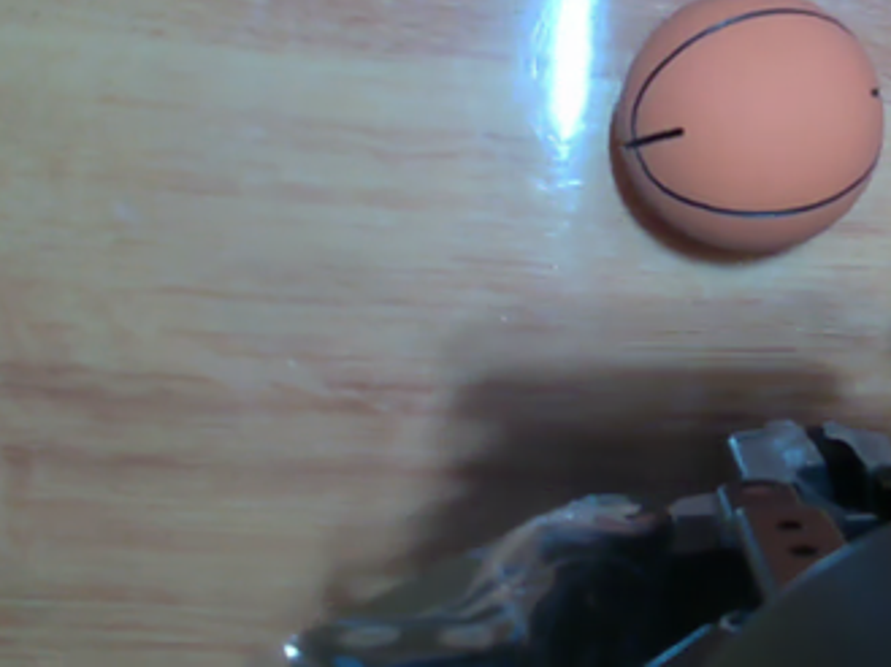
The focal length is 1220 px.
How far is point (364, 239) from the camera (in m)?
0.31
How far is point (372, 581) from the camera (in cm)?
30.6
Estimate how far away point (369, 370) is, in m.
0.31
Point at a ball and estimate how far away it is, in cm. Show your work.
Position in the image: (746, 134)
Edge pixels: (642, 48), (861, 194)
Apparent size = √((861 - 642)² + (194 - 48)²) = 263 px
True size ≈ 5.7 cm
Depth = focal length × true size / apparent size = 1220 × 5.7 / 263 = 26.4 cm
